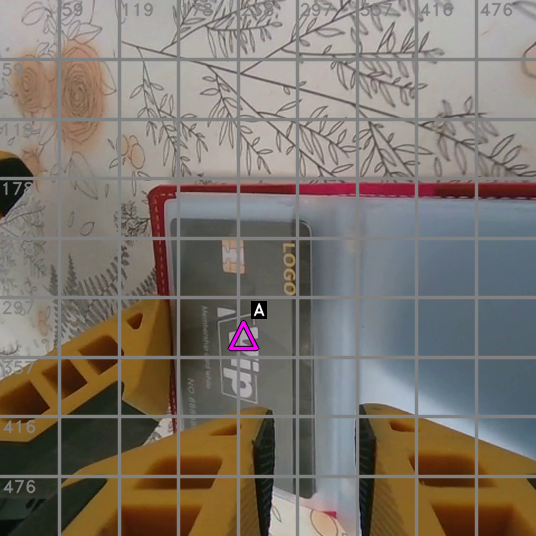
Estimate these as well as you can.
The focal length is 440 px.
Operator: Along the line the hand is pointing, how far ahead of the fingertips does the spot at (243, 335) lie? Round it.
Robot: 5 cm
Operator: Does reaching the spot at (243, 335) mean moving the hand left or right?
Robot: left
